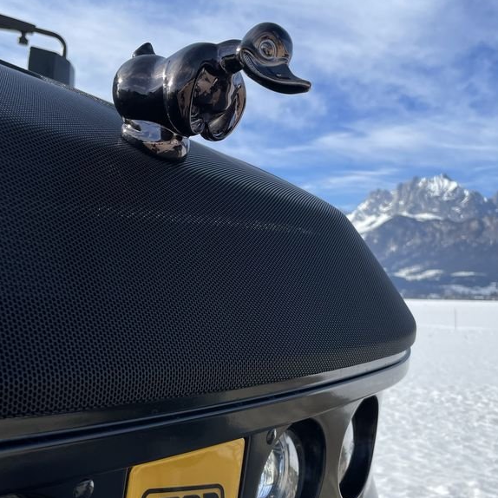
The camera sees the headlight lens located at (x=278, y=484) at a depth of 92.3 centimetres.
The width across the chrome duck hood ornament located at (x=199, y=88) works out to 9.0 centimetres.
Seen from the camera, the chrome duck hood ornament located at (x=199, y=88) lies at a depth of 87.6 centimetres.
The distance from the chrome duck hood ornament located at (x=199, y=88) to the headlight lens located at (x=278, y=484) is 37.9 centimetres.
